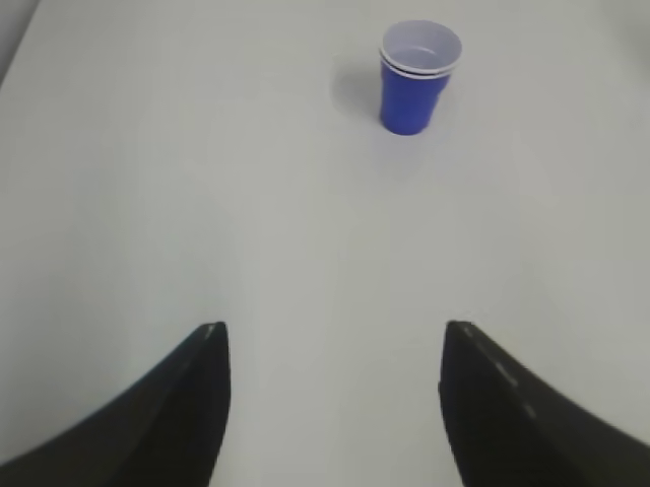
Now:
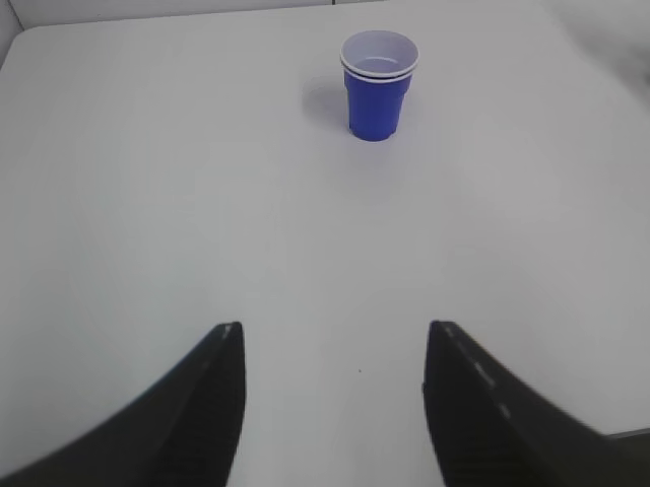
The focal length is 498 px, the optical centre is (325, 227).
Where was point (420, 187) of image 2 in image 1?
[448, 190]
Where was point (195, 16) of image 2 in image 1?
out of view
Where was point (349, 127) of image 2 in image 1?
[380, 118]
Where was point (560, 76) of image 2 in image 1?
[606, 81]
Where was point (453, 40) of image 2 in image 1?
[498, 30]
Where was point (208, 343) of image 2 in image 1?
on the gripper
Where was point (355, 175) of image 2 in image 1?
[382, 170]
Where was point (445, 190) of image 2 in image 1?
[473, 195]
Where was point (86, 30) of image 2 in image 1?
out of view
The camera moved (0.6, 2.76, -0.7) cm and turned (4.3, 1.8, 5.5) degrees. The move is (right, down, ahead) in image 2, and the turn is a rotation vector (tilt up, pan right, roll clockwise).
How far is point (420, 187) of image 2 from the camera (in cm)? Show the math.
Same point in image 1: (448, 190)
Lens distortion: small
Without the rotation = (448, 190) rotated by (-4.3, -1.8, -5.5) degrees = (429, 217)
Parallax in y = 217 - 187 = 30 px
Pixels from centre = 217 - 227 = -10 px
Depth = (focal length · move down - pixels from centre · move ahead) / parallax = (498 · 2.76 - (-10) · (-0.7)) / 30 = (1374.48 - 7) / 30 = 1367.48 / 30 = 45.6 cm
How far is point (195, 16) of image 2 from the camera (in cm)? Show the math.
Same point in image 1: out of view, so can't triangulate
Depth ≈ 63.5 cm
